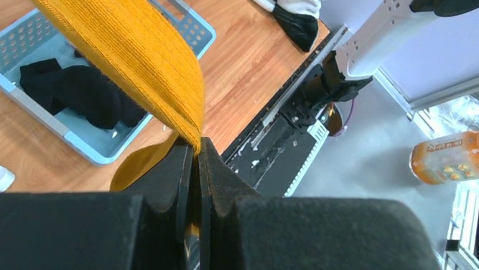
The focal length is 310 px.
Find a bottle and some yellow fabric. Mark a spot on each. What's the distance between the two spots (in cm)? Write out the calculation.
Bottle: pixel (452, 158), depth ≈ 67.0 cm
Yellow fabric: pixel (94, 6), depth ≈ 10.3 cm
Difference in the image plane ≈ 61.8 cm
Depth difference = 67.0 − 10.3 = 56.7 cm
Straight-line distance = √(difference in the image plane² + depth difference²) = √(61.8² + 56.7²) = 83.9 cm
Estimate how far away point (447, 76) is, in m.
0.775
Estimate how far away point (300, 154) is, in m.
0.615
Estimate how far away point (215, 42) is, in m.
0.636
